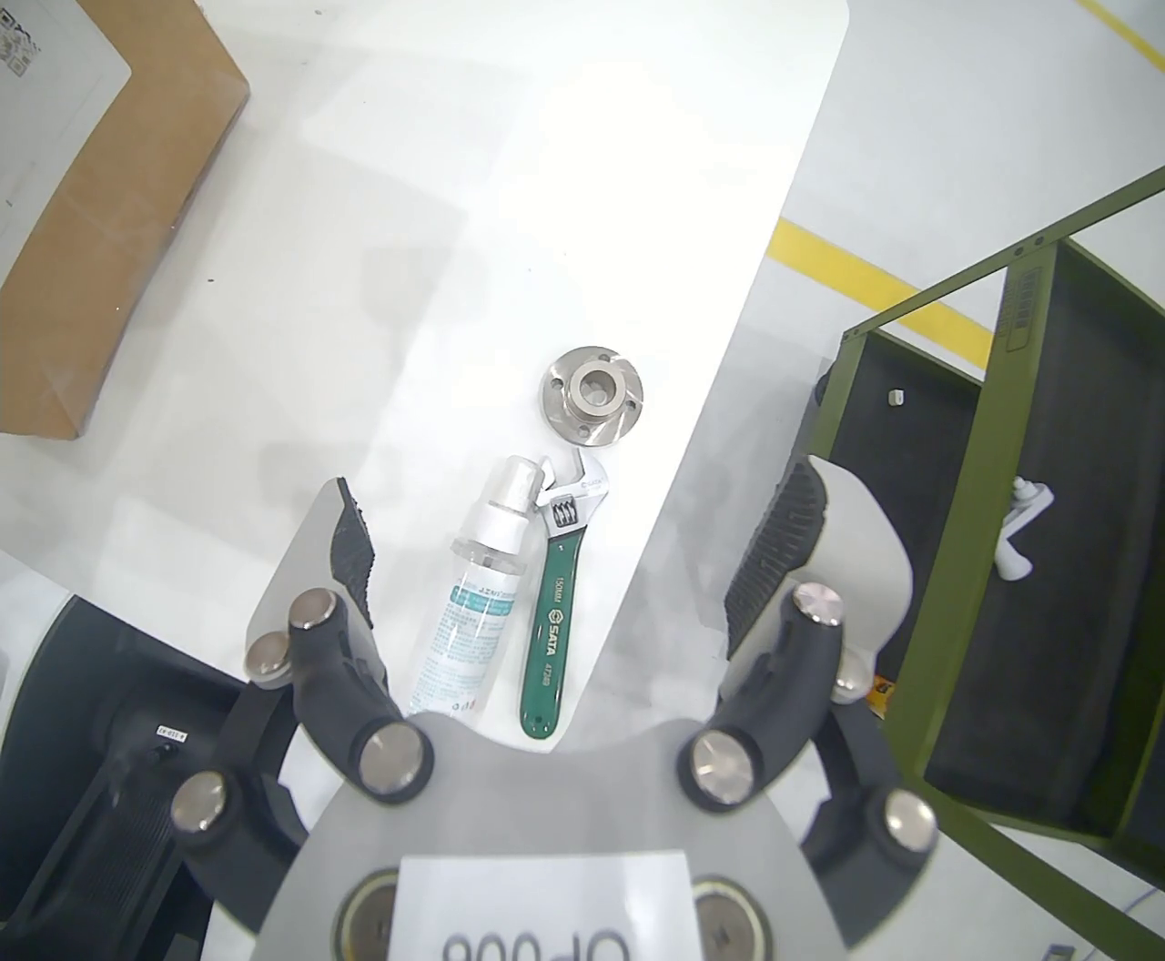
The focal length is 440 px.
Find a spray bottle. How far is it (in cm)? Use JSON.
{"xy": [483, 593], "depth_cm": 20.5}
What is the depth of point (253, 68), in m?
0.254
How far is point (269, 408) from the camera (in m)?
0.241
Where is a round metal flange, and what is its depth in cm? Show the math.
Location: (594, 391)
Edges: (540, 397), (643, 397)
Size in pixels = 643 - 540 = 103 px
True size ≈ 5.7 cm
Depth = focal length · true size / size in pixels = 440 · 5.7 / 103 = 24.3 cm
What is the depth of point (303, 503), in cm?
23.8
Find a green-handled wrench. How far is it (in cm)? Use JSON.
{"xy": [555, 602], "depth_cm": 23.4}
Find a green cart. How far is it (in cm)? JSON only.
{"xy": [975, 541], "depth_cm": 43.2}
